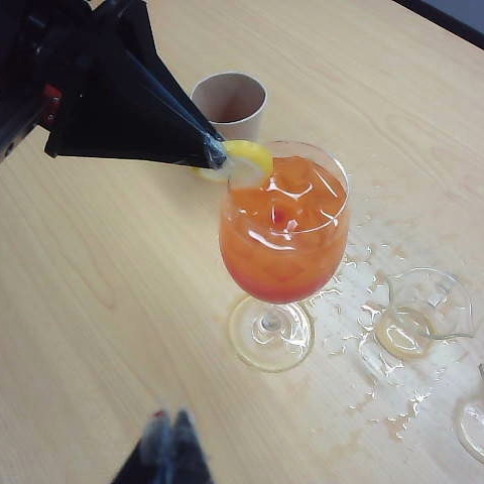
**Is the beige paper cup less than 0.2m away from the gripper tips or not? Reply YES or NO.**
NO.

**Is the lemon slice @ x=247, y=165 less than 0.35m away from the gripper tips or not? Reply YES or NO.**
YES.

